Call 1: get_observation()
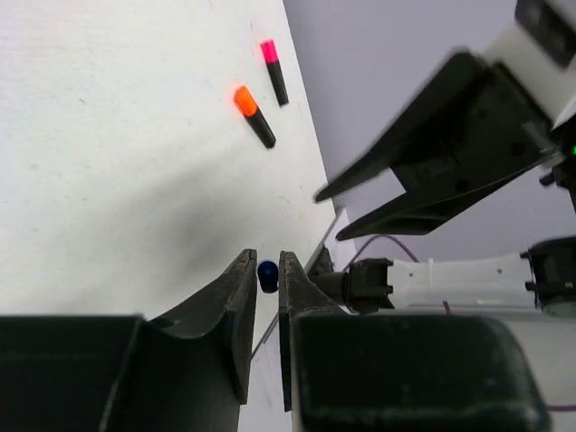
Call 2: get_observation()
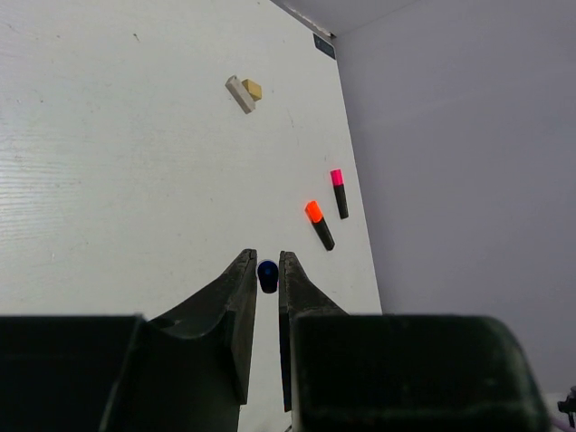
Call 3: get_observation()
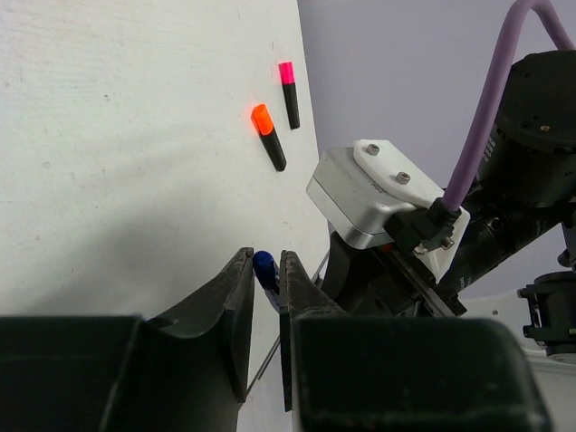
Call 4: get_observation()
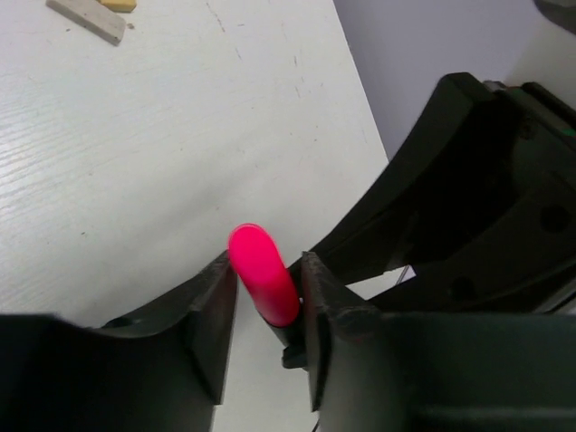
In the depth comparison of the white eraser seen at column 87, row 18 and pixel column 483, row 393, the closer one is pixel column 483, row 393.
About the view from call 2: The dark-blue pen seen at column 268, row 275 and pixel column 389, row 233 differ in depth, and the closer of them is the dark-blue pen seen at column 268, row 275.
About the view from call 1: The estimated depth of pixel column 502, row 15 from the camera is 0.618 m.
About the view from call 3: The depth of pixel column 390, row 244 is 0.189 m.
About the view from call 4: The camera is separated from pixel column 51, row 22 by 0.262 m.
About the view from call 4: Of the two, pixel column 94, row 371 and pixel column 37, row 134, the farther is pixel column 37, row 134.
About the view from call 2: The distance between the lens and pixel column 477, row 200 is 0.805 m.
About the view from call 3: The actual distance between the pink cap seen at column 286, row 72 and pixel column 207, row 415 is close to 0.568 m.
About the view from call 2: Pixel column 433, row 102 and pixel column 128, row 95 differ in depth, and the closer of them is pixel column 128, row 95.
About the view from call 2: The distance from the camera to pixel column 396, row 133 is 0.881 m.
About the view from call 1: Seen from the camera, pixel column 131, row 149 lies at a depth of 0.322 m.
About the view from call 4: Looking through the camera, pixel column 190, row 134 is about 0.346 m away.
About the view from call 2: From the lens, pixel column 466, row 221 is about 0.823 m away.
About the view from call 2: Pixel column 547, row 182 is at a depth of 0.734 m.
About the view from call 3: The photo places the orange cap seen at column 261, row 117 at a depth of 0.471 m.
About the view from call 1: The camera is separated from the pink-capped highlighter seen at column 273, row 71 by 0.589 m.
